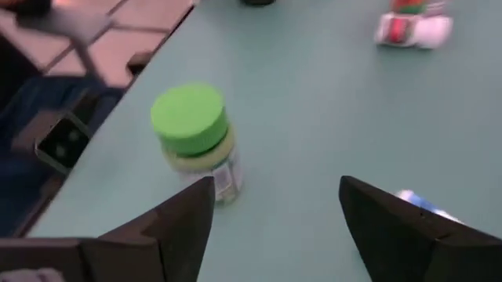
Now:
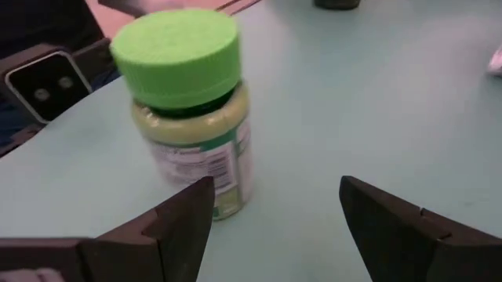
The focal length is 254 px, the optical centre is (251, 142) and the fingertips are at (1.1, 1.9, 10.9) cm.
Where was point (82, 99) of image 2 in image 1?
[88, 144]
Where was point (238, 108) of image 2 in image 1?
[228, 143]
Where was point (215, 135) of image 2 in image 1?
[217, 160]
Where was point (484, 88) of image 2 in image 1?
[375, 57]
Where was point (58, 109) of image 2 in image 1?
[74, 157]
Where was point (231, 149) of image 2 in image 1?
[228, 165]
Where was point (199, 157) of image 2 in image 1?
[209, 173]
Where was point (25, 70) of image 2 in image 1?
[45, 137]
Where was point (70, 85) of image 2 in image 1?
[77, 138]
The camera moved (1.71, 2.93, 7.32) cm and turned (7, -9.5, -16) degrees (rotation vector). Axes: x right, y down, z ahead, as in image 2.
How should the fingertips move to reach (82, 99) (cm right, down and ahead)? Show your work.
In image 1: (88, 144)
Lens distortion: small
Without the rotation = (88, 144) rotated by (-7, 9.5, 16) degrees = (143, 138)
Parallax in x = 143 - 82 = 61 px
Pixels from centre = 143 - 251 = -108 px
Depth = (focal length * move right - pixels from centre * move ahead) / parallax = (254 * 1.71 - (-108) * 7.32) / 61 = (434.34 - (-790.56)) / 61 = 1224.9 / 61 = 20.1 cm
Right of the camera ~ -13.6 cm
Down from the camera ~ -3.4 cm
Offset = (right, down, depth) - fingertips = (-13.6, -3.4, 20.1) - (1.1, 1.9, 10.9) = (-14.7, -5.3, 9.2) cm
If I closed now, would that point be between the fingertips? no
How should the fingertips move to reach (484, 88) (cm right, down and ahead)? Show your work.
In image 1: (375, 57)
Lens distortion: small
Without the rotation = (375, 57) rotated by (-7, 9.5, 16) degrees = (444, 129)
Parallax in y = 129 - 88 = 41 px
Pixels from centre = 129 - 142 = -13 px
Depth = (focal length * move down - pixels from centre * move ahead) / parallax = (254 * 2.93 - (-13) * 7.32) / 41 = (744.22 - (-95.16)) / 41 = 839.38 / 41 = 20.5 cm
Right of the camera ~ 19.1 cm
Down from the camera ~ -4.4 cm
Offset = (right, down, depth) - fingertips = (19.1, -4.4, 20.5) - (1.1, 1.9, 10.9) = (18.0, -6.3, 9.6) cm
If I closed now, would that point be between the fingertips? no
